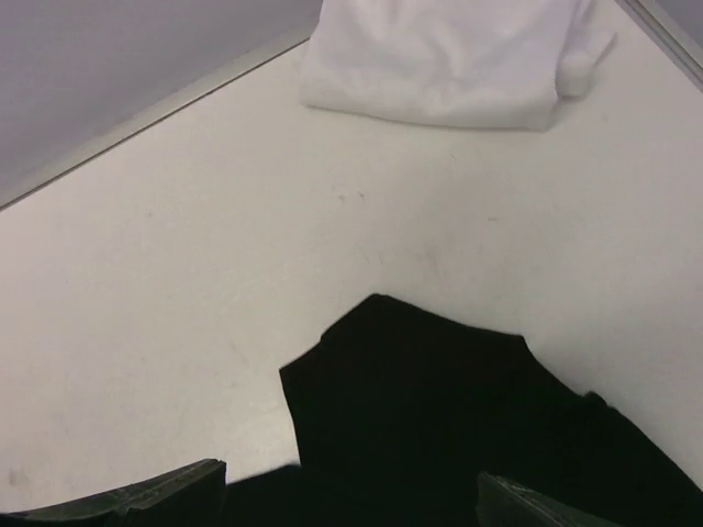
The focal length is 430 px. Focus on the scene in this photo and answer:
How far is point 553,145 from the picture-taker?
311mm

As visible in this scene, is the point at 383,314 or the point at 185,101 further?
the point at 185,101

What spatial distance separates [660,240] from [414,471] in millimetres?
224

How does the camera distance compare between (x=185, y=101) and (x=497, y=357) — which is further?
(x=185, y=101)

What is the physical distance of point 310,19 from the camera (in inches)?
14.61

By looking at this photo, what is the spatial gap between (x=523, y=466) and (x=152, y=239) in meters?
0.322

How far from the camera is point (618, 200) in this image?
29.6 cm

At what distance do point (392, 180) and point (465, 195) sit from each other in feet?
0.181

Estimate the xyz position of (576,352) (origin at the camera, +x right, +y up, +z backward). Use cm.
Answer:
(14.9, -6.0, -28.3)

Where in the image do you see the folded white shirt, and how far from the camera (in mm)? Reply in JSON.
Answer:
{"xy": [439, 55], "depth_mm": 332}

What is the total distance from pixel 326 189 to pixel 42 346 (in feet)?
0.889

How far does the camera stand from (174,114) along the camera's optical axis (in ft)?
1.238

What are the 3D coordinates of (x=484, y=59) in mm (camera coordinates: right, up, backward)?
(103, 154, -327)

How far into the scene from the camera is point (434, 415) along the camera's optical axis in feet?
0.945

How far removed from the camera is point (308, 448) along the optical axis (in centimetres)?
30.0

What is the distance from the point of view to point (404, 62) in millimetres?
339

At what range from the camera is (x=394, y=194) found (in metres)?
0.327
